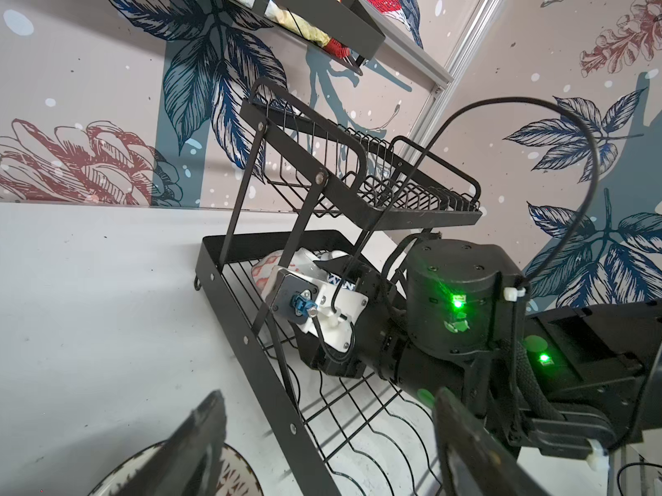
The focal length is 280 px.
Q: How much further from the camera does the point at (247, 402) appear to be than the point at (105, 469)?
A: About 8.7 centimetres.
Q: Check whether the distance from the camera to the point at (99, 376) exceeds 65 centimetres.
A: No.
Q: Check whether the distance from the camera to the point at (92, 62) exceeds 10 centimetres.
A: Yes.
